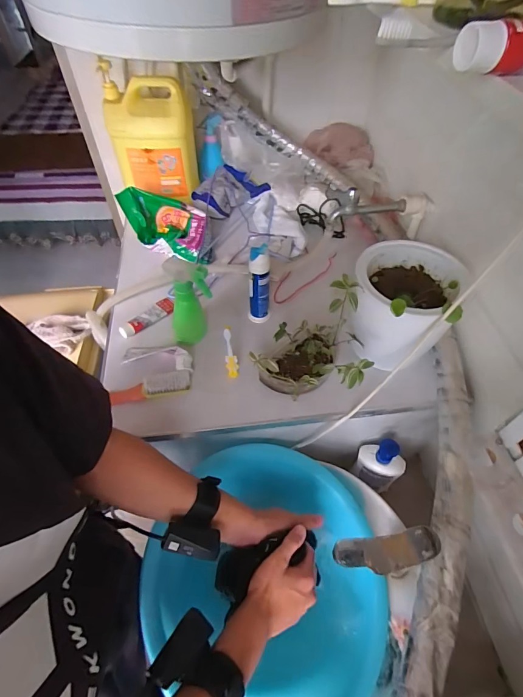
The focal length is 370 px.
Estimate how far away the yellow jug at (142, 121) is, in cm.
88.7
